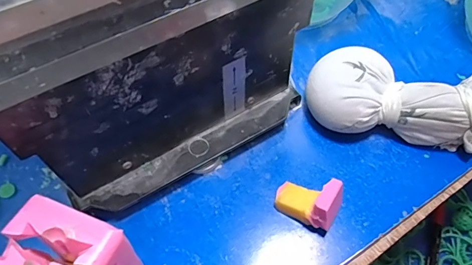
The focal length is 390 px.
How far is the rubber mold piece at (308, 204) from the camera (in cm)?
23.1
